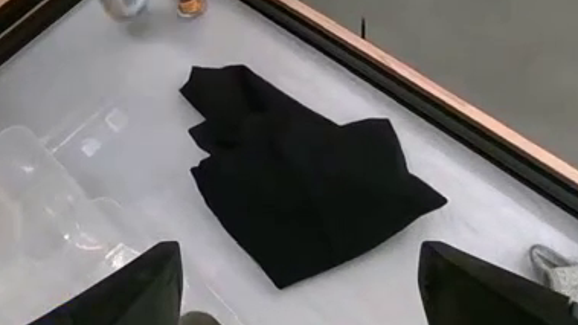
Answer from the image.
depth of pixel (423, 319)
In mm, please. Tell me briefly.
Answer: Around 437 mm.
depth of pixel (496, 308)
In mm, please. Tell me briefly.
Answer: Around 79 mm.
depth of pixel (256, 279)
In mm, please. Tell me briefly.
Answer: Around 470 mm.
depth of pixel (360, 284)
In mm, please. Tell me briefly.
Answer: Around 457 mm.
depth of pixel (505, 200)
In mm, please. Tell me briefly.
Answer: Around 478 mm.
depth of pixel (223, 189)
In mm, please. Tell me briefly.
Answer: Around 479 mm.
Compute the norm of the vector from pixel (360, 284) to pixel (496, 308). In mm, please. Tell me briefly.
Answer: Around 390 mm.
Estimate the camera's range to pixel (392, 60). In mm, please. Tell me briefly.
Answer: I'd estimate 564 mm.
